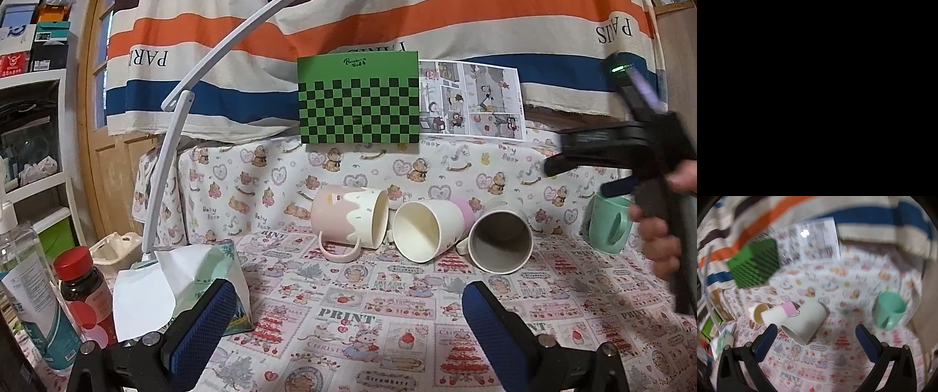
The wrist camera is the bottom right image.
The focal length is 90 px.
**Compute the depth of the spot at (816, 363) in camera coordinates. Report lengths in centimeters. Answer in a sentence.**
The spot at (816, 363) is at a depth of 18.2 cm.

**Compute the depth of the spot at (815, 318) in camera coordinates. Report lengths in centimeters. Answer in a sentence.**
The spot at (815, 318) is at a depth of 23.3 cm.

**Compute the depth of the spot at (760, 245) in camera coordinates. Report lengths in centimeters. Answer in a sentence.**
The spot at (760, 245) is at a depth of 21.2 cm.

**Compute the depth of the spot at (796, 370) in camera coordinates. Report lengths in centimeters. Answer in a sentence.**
The spot at (796, 370) is at a depth of 17.0 cm.

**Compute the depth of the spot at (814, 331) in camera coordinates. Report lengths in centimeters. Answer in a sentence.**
The spot at (814, 331) is at a depth of 23.2 cm.

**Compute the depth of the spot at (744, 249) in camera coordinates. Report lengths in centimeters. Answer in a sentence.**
The spot at (744, 249) is at a depth of 17.3 cm.

